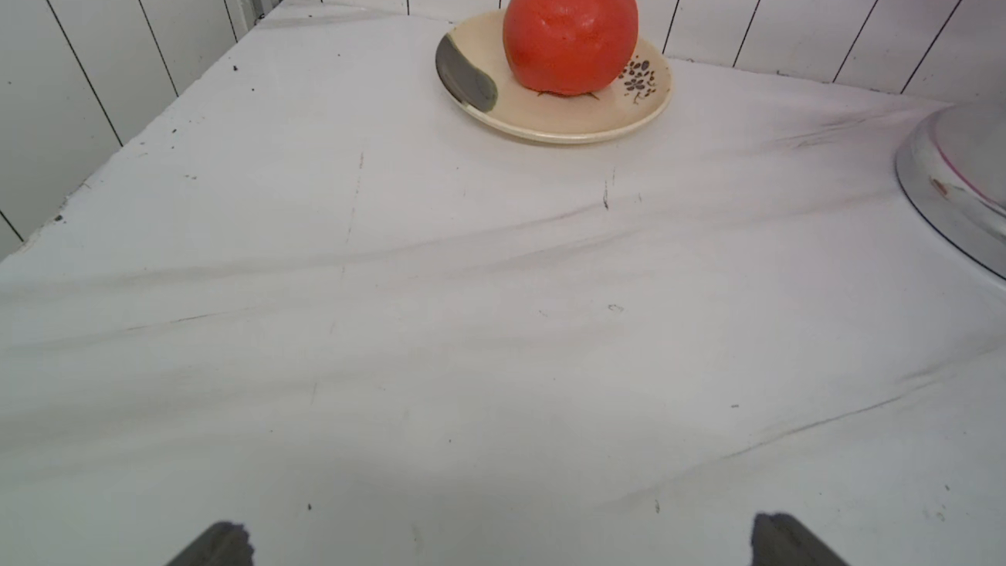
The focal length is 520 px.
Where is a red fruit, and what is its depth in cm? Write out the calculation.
Location: (573, 8)
Endpoints: (503, 23), (638, 31)
Size in pixels = sqrt((638 - 503)^2 + (31 - 23)^2) = 135 px
Physical size: about 8.4 cm
Depth = focal length * physical size / size in pixels = 520 * 8.4 / 135 = 32.4 cm
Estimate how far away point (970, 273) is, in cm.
26.5
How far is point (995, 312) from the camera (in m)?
0.247
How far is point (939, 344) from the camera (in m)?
0.234
